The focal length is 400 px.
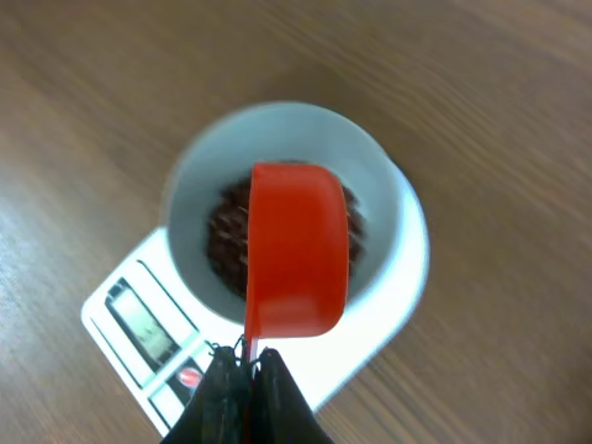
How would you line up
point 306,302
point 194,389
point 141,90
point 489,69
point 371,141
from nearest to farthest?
point 306,302 → point 371,141 → point 194,389 → point 489,69 → point 141,90

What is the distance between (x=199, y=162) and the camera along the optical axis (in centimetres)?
21.9

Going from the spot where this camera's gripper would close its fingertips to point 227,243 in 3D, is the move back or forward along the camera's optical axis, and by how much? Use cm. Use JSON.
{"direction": "forward", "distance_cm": 13.7}

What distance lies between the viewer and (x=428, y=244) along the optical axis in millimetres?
276

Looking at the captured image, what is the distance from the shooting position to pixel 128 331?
0.258 meters

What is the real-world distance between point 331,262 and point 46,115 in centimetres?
34.9

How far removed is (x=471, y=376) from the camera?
0.251 metres

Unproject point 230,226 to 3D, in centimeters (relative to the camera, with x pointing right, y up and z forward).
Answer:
(-4.0, -0.3, 23.6)

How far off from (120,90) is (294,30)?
0.521 ft

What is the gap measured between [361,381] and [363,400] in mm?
11

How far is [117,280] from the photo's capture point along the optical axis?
0.266 metres

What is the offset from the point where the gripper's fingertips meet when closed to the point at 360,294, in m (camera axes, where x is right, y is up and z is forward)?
(0.040, 0.001, 0.097)

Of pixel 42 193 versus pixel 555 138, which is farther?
pixel 42 193

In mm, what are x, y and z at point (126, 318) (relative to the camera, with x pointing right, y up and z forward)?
(-115, -66, 260)

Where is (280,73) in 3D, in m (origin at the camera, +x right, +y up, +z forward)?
(-0.013, 0.121, 0.325)

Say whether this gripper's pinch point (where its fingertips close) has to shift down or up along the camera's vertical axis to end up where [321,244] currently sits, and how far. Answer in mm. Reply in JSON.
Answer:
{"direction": "up", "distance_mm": 29}

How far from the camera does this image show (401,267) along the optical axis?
235mm

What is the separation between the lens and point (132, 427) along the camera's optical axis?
0.257 m

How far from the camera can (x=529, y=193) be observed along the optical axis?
28.0 cm

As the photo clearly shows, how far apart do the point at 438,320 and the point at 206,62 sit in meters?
0.269

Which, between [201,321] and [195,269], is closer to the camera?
[195,269]

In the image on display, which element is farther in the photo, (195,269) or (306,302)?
(195,269)

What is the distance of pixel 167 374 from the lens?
248 mm

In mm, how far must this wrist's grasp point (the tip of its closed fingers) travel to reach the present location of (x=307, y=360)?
151

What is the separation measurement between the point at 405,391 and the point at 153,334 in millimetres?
162

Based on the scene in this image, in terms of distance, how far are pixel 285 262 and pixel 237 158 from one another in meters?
0.154

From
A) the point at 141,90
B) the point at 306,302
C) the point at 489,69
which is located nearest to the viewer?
the point at 306,302
